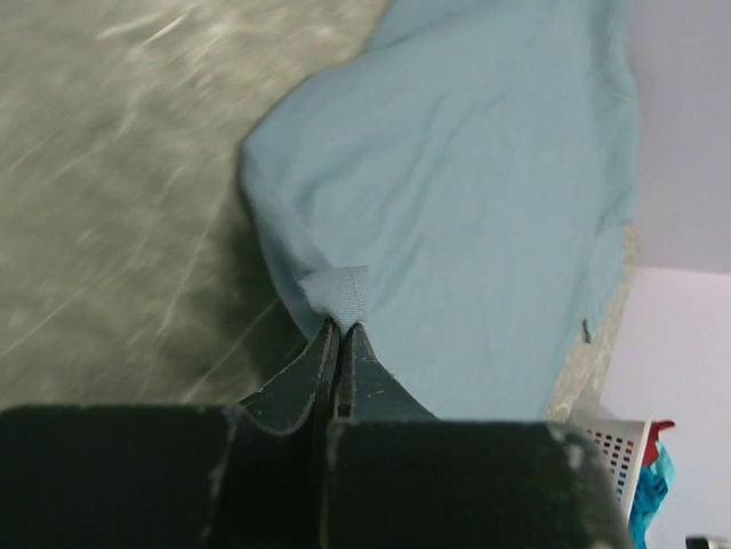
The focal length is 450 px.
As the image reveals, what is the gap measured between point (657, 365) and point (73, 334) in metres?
0.933

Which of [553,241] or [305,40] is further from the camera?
[553,241]

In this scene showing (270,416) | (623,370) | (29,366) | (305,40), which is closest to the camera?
(270,416)

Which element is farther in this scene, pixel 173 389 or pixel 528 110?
pixel 528 110

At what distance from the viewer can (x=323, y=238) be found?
0.798ft

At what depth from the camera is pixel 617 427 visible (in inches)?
23.73

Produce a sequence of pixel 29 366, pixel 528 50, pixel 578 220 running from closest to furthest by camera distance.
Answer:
pixel 29 366 → pixel 528 50 → pixel 578 220

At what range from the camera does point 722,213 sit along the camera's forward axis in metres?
0.709

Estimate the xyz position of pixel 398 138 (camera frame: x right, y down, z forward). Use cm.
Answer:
(2.1, -8.7, 28.0)

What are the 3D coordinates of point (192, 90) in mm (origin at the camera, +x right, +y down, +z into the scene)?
(-70, -76, 181)

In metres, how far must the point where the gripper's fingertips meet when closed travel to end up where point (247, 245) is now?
0.085

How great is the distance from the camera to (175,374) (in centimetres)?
19.3

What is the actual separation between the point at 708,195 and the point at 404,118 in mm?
653

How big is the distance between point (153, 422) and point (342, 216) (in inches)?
8.81

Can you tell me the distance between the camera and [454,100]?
32.3cm

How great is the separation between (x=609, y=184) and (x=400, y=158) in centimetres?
49.6

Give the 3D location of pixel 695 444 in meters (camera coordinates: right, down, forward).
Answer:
(0.549, 0.276, 0.733)

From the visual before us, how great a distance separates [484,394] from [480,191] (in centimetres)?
19.3

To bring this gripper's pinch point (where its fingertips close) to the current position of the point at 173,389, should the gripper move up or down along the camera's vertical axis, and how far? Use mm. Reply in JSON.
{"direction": "down", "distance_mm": 31}

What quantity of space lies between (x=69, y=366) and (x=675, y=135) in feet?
2.453

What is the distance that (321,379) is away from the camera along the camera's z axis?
0.094m

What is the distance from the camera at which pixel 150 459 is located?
0.031 metres

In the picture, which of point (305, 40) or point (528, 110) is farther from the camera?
point (528, 110)

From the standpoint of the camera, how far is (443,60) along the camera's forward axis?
0.303 metres

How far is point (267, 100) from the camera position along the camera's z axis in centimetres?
20.8

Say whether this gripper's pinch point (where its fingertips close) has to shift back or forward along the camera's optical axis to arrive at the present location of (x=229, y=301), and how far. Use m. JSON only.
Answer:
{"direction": "forward", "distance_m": 0.058}

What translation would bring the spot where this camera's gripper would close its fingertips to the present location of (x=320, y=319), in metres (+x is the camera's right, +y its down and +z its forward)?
(-0.008, -0.004, -0.002)
